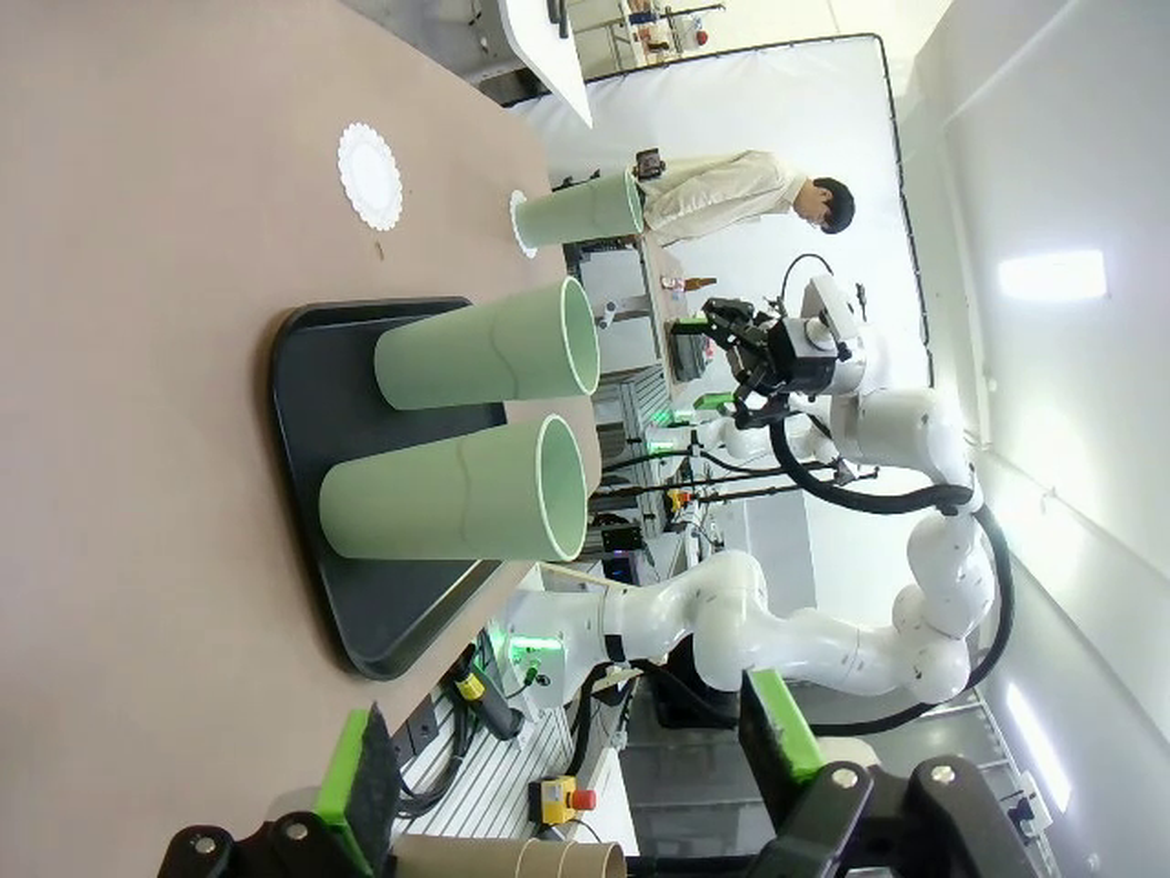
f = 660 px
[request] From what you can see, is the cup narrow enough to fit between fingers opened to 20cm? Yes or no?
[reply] yes
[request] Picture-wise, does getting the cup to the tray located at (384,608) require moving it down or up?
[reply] down
